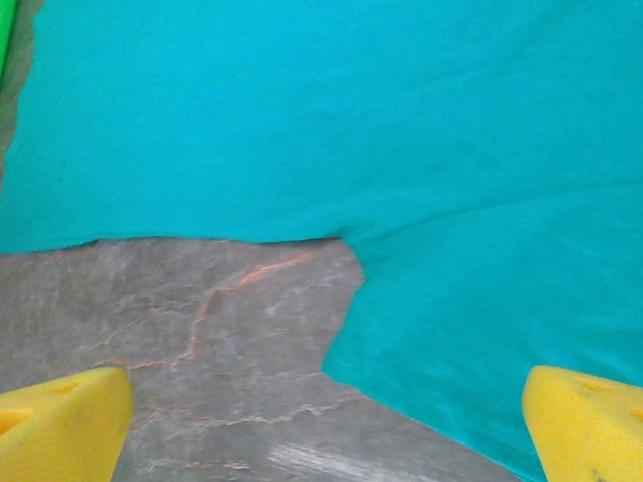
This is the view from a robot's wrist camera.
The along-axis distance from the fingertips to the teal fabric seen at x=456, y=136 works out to 138 millimeters.
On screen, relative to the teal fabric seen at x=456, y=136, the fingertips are lower.
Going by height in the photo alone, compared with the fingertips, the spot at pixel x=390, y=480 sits lower.
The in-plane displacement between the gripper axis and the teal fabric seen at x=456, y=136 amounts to 68 millimeters to the right and 31 millimeters up.
